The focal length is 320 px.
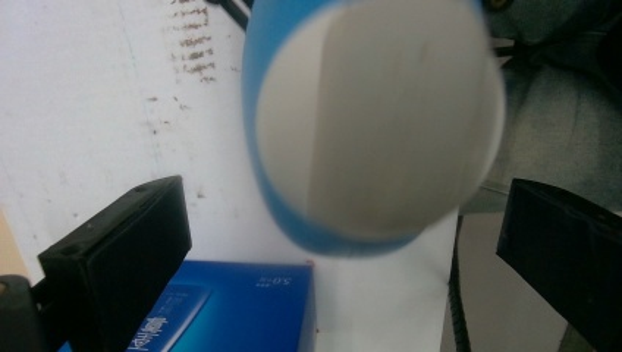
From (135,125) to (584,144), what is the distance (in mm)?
470

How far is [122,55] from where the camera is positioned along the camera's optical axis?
11.35 inches

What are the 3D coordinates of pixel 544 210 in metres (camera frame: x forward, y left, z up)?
(0.075, -0.056, -0.008)

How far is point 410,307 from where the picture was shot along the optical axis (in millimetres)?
343

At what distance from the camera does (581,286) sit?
0.223ft

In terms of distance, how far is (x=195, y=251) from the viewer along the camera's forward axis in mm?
351

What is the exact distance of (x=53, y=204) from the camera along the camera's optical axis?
35.4cm

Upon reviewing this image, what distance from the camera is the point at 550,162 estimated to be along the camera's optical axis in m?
0.36

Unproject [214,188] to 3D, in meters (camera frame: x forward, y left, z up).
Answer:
(0.322, 0.097, -0.012)

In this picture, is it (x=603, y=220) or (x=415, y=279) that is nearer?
(x=603, y=220)

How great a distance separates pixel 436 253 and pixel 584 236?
26.8cm

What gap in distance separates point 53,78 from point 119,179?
0.11 metres

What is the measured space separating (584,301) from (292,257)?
28.8 cm

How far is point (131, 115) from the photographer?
12.08 inches

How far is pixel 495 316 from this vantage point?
105.5 cm

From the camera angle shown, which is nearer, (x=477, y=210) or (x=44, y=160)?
(x=44, y=160)

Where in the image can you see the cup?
[389,116]

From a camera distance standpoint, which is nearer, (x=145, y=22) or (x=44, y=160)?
(x=145, y=22)
